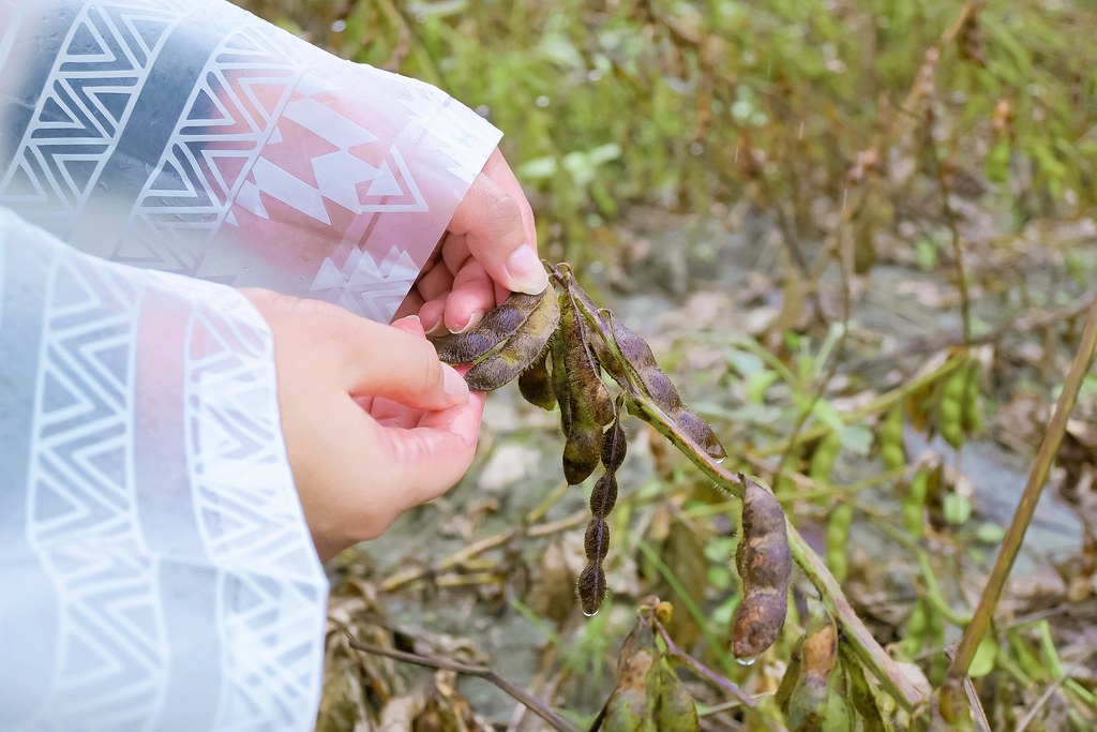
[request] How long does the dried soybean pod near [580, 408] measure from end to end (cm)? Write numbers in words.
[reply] Six centimetres
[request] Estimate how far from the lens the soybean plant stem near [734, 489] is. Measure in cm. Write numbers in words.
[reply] Forty-three centimetres
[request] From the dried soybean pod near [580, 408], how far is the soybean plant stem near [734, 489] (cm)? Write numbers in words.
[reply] Five centimetres
